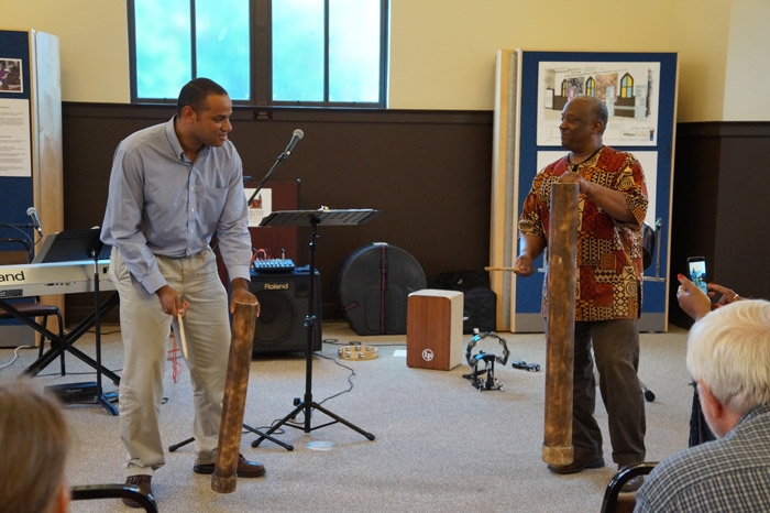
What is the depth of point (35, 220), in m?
4.531
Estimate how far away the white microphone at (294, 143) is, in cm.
396.7
